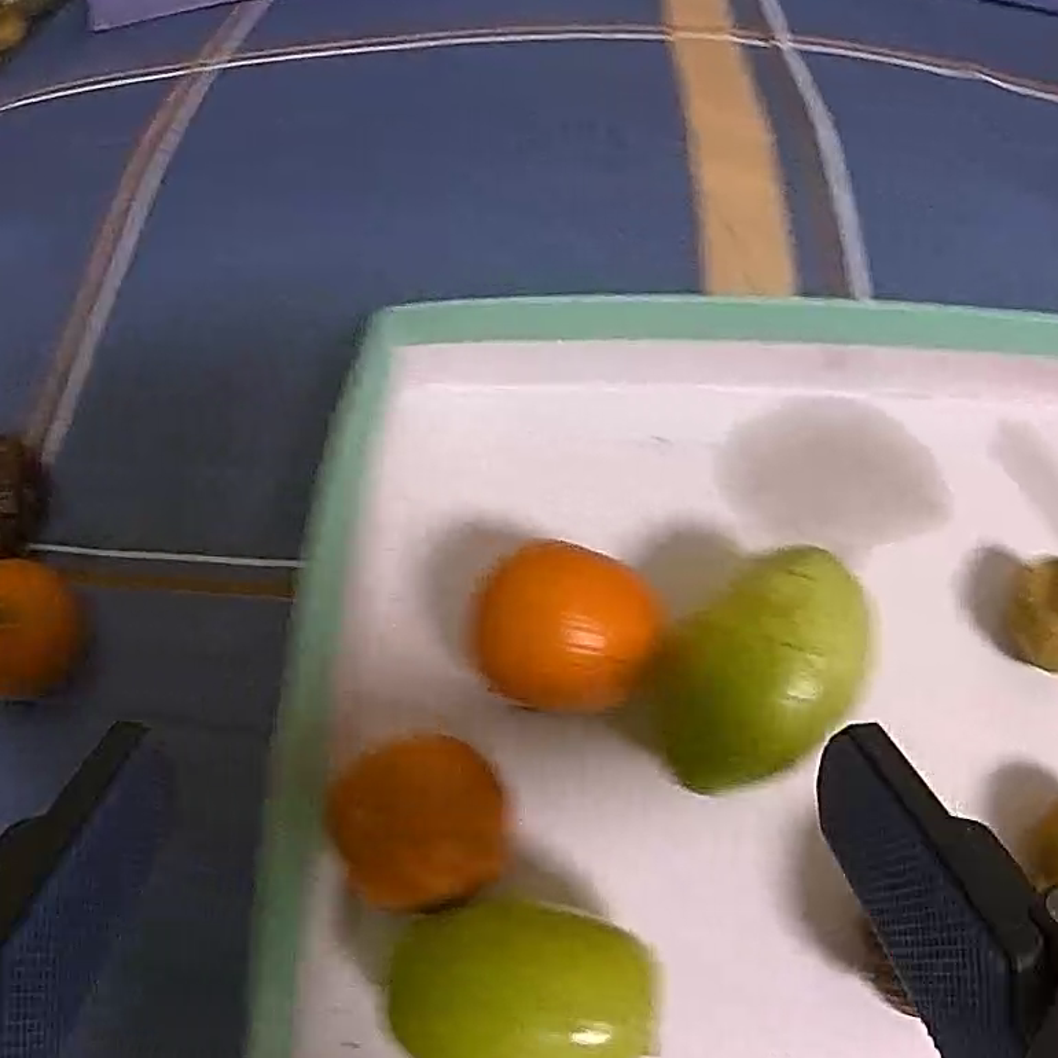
[request] is the orange fruit at (566, 624) over 0.58 in wide
Answer yes or no.
[reply] Yes.
[request] Quick one: depth of the green fruit at (521, 1002)? [inches] Use a full sentence.
[reply] The green fruit at (521, 1002) has a depth from the camera of 4.7 in.
[request] Judging from the image, how far is the green fruit at (521, 1002) from the orange fruit at (566, 624)? [inches] Use a full sentence.
[reply] The straight-line distance between the green fruit at (521, 1002) and the orange fruit at (566, 624) is 2.7 in.
[request] Distance of the orange fruit at (566, 624) from the lens? [inches] Use a full sentence.
[reply] The distance between the camera and the orange fruit at (566, 624) comes out to 6.0 in.
